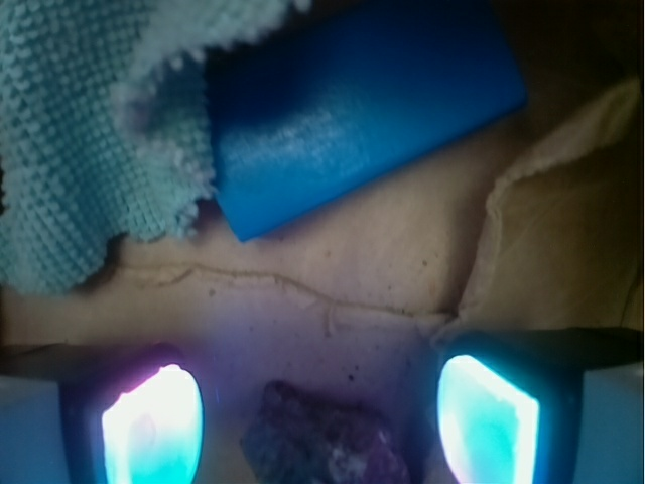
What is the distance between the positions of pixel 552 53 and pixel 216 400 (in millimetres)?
115

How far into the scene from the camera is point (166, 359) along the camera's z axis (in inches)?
2.57

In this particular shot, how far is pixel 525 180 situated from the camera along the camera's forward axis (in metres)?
0.07

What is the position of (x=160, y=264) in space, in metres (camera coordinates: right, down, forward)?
(-0.032, 0.004, 0.072)

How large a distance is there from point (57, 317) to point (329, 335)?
0.06m

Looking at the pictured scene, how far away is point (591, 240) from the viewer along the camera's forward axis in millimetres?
76

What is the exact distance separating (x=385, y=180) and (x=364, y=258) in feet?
0.06

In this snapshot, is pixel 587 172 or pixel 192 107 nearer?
pixel 192 107

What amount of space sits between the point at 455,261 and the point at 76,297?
8.7cm

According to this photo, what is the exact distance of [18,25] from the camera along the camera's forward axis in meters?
0.04

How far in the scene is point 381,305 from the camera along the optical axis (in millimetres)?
79

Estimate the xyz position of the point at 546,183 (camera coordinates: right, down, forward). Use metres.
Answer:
(0.052, -0.014, 0.070)

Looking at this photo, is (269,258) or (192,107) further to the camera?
(269,258)

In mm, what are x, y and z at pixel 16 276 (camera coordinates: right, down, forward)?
(-57, 6, 61)

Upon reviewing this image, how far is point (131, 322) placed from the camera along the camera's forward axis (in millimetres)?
73

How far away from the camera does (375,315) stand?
3.05 inches

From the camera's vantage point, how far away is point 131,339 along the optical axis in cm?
7.3

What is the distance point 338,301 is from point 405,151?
3.6 centimetres

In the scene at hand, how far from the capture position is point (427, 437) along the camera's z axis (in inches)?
3.16

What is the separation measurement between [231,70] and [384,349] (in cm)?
6.7
